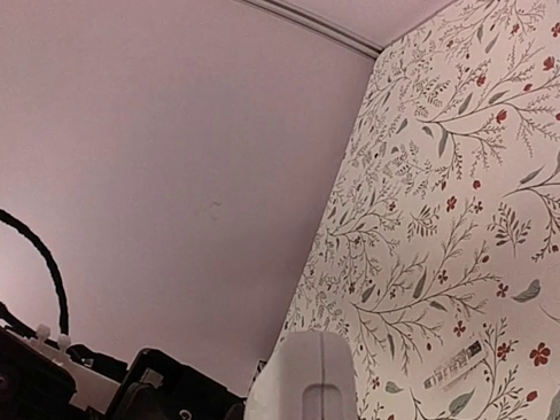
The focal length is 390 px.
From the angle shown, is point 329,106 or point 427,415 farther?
point 329,106

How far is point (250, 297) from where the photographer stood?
797 millimetres

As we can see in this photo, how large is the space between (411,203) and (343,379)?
42.7 cm

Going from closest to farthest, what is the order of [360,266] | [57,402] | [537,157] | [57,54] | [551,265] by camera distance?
1. [57,402]
2. [551,265]
3. [537,157]
4. [360,266]
5. [57,54]

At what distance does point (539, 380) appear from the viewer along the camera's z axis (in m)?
0.206

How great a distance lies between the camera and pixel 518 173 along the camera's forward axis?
0.975 ft

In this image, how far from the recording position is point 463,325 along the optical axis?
0.303m

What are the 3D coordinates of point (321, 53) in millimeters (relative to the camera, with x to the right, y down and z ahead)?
(90, -343, 810)

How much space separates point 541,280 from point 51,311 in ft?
2.742

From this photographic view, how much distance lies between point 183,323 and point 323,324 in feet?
1.086

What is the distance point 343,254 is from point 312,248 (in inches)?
8.32

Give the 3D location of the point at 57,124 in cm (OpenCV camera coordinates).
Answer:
(-45.1, -17.6, 69.9)

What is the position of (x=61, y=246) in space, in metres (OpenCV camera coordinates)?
(-0.445, 0.071, 0.712)

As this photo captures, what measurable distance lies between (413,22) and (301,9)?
24.6cm

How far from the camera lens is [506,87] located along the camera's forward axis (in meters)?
0.342

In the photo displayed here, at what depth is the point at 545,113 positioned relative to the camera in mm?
280

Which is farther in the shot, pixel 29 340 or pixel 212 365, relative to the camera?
pixel 212 365

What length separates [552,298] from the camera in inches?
8.77

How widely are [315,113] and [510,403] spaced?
2.250 feet

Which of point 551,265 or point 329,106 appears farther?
point 329,106

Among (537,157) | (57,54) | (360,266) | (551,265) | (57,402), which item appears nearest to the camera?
(57,402)

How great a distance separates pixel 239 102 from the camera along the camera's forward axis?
77.7 cm

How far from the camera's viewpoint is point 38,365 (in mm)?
124
